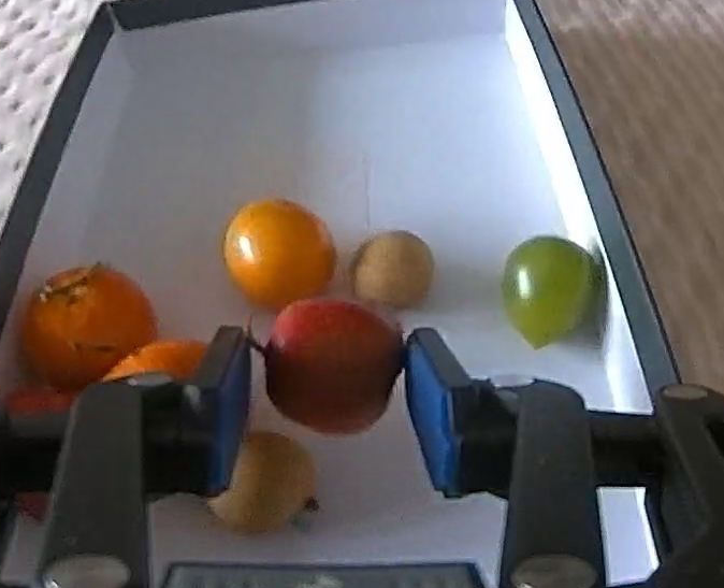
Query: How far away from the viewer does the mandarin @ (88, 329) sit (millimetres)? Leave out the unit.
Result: 207
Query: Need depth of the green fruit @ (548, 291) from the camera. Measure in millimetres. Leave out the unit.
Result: 209
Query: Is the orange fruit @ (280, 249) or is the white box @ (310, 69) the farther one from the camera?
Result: white box
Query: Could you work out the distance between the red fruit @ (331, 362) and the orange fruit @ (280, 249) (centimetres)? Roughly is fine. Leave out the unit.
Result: 10
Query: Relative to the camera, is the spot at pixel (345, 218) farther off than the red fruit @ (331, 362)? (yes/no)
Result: yes
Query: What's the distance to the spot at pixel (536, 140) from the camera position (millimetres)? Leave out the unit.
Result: 279
